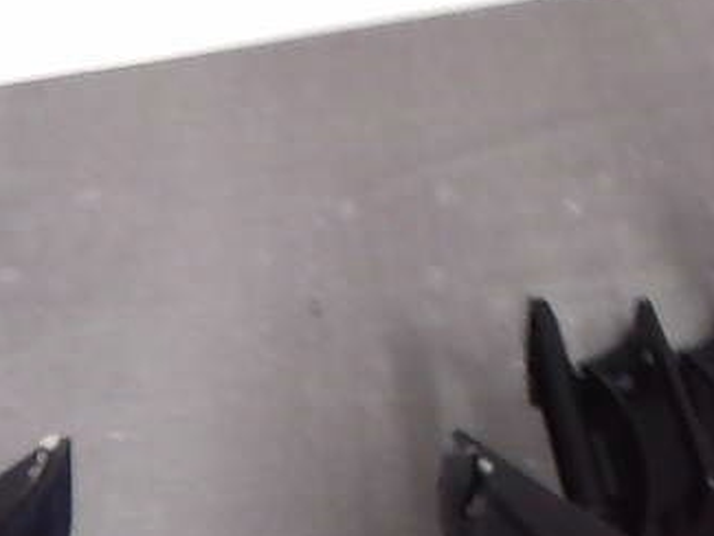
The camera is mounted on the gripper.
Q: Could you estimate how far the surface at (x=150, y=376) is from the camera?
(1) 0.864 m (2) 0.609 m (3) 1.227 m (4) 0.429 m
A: (2) 0.609 m
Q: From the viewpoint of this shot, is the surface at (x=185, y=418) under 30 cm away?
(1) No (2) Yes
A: (1) No
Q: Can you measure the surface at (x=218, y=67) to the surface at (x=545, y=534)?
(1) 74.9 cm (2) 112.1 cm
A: (1) 74.9 cm
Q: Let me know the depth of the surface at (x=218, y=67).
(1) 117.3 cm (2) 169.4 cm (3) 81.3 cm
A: (3) 81.3 cm
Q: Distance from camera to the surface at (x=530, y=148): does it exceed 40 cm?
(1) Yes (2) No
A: (1) Yes
